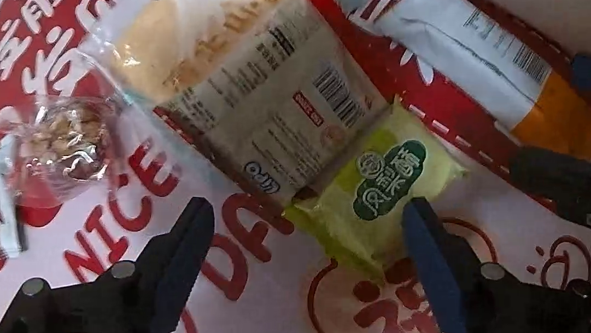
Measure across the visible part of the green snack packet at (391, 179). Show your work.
Real span ≈ 6.4 cm
Opposite edges: (326, 252), (432, 134)
Span in the image = √((432 - 326)² + (252 - 134)²) = 159 px
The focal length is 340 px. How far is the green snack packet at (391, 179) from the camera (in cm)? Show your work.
Depth = focal length · real span / span in the image = 340 · 6.4 / 159 = 13.7 cm
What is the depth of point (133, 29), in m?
0.16
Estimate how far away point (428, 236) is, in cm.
9.2
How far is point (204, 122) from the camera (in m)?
0.12
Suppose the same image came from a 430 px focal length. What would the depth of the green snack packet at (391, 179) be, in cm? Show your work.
Depth = focal length · real span / span in the image = 430 · 6.4 / 159 = 17.3 cm
